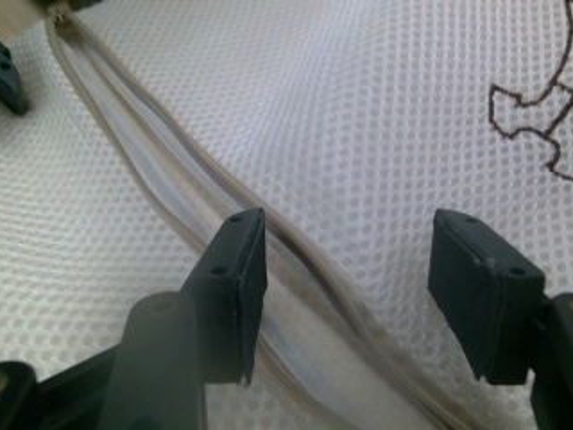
The zipper located at [158, 205] has a depth from the camera of 13 cm.
The estimated distance from the zipper located at [158, 205] to the surface at [518, 90] is 13 cm.
Seen from the camera, the surface at [77, 129] lies at a depth of 16 cm.
